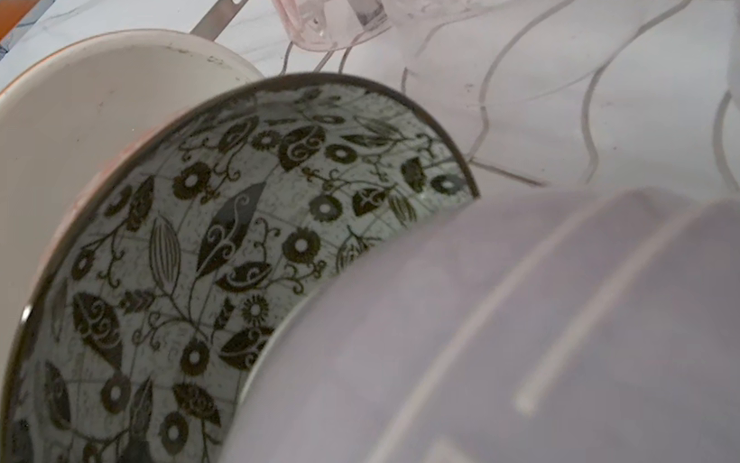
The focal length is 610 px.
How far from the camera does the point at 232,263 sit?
0.562 ft

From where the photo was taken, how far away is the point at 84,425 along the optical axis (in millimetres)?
134

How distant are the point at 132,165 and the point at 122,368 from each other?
51 mm

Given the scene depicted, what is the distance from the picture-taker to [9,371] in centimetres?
10.6

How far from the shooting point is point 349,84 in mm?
131

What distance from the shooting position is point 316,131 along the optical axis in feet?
0.489

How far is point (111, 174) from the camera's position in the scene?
0.128m

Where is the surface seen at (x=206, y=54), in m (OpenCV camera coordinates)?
(-0.046, -0.047, 0.161)

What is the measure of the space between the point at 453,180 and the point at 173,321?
81 millimetres

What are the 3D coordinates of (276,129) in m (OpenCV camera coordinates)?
(-0.023, -0.024, 0.146)

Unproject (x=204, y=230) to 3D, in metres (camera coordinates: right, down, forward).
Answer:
(-0.045, 0.000, 0.161)

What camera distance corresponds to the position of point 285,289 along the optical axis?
0.182 m

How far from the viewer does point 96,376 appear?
0.141 meters

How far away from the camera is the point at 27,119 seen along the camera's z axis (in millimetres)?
138
